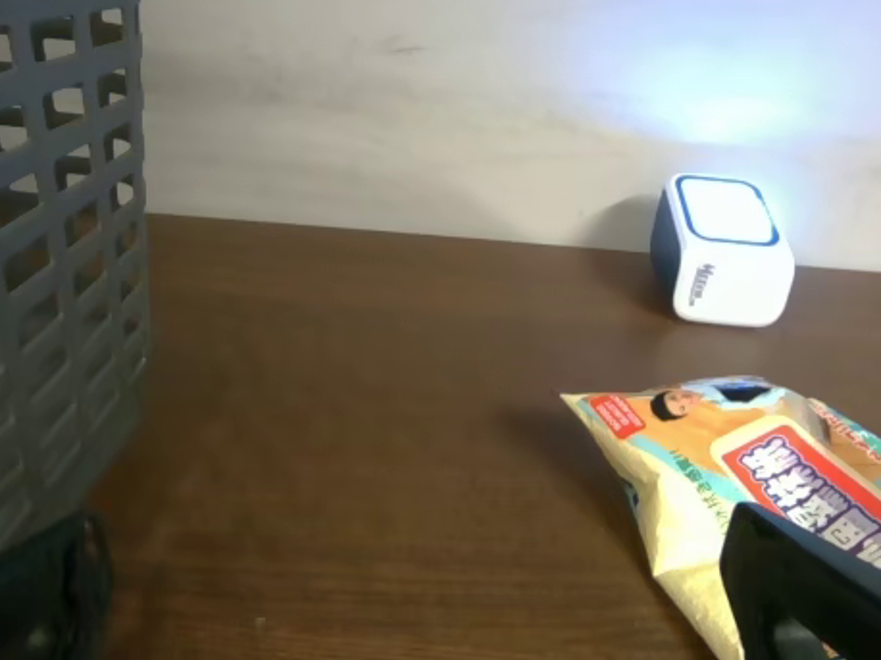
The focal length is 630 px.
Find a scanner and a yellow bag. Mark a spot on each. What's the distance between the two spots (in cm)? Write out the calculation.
Scanner: at (722, 253), depth ≈ 48.6 cm
Yellow bag: at (768, 485), depth ≈ 29.5 cm
Gap across the image ≈ 14.9 cm
Depth gap = 48.6 - 29.5 = 19.1 cm
Total distance = sqrt(gap across the image^2 + depth gap^2) = sqrt(14.9^2 + 19.1^2) = 24.2 cm
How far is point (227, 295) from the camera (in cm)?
49.8
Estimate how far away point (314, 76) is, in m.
0.560
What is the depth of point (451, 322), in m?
0.487
